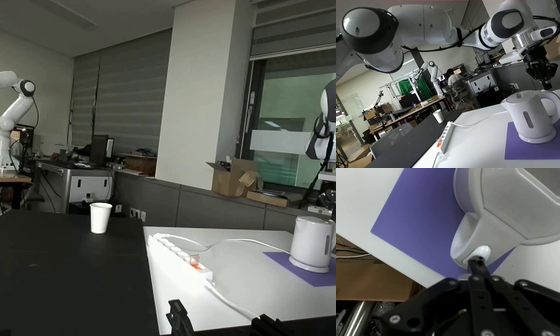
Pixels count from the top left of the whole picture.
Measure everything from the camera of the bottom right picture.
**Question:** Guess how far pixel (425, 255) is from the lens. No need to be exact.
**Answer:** About 35 cm

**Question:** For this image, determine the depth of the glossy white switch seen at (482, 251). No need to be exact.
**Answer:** About 17 cm

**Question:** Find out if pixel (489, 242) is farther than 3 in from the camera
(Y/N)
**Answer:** Y

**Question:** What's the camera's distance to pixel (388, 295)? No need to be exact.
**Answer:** About 69 cm

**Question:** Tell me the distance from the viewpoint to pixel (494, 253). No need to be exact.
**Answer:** About 18 cm

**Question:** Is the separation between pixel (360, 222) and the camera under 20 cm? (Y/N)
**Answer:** N

